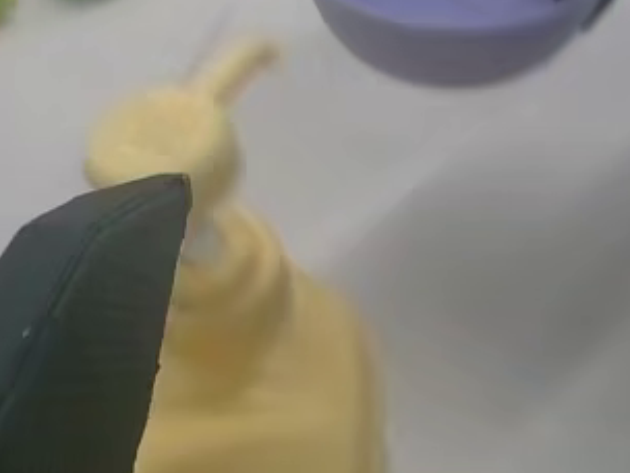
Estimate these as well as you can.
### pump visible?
Yes.

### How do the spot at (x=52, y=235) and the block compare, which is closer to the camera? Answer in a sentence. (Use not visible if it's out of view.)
not visible

